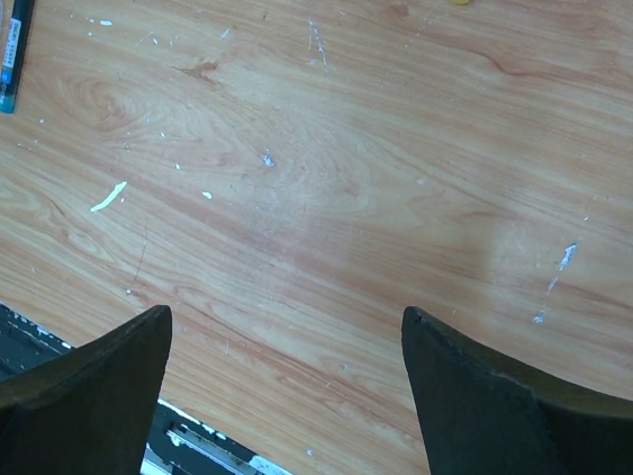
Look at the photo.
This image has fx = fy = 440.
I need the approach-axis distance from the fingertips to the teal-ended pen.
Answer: Approximately 20.2 cm
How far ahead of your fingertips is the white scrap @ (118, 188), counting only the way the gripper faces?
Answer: Approximately 13.2 cm
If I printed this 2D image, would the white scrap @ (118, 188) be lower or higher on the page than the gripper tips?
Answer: Higher
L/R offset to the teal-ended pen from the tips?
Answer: Left 17.5 cm
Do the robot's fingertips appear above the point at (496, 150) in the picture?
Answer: No
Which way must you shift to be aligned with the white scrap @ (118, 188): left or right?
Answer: Left
